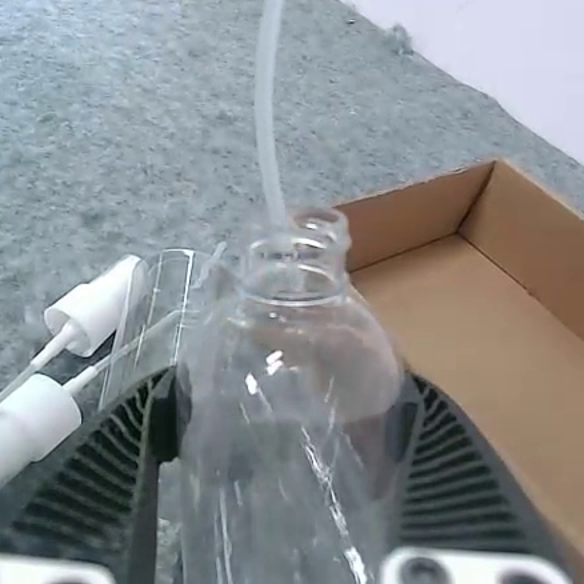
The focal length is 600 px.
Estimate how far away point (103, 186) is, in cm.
29.3
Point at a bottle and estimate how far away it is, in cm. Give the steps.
Position in the image: (292, 380)
Edge pixels: (178, 397), (403, 395)
Span in the image = sqrt((403 - 178)**2 + (397 - 395)**2) = 225 px
Actual span ~ 4.4 cm
Depth = focal length * actual span / span in the image = 600 * 4.4 / 225 = 11.7 cm
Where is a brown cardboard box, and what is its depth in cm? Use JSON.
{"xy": [547, 330], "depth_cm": 30.5}
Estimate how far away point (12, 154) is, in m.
0.294
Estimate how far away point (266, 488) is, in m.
0.111
